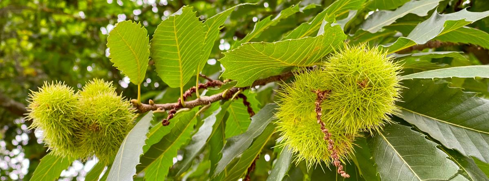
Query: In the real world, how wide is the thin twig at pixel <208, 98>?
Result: Approximately 0.6 cm.
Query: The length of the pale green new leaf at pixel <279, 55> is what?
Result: Approximately 8.7 cm.
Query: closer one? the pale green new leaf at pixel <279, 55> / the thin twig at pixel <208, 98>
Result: The pale green new leaf.
